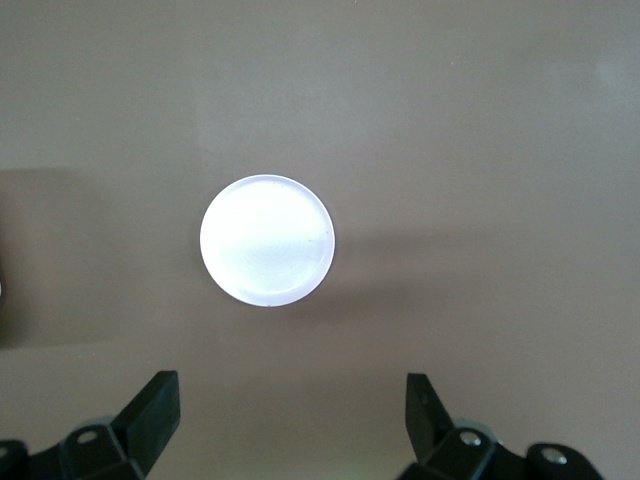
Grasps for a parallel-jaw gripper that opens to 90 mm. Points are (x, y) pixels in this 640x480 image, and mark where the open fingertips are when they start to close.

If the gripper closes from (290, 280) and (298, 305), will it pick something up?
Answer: Yes

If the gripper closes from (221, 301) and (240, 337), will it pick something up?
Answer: No

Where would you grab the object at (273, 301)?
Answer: [[306, 267], [327, 281]]

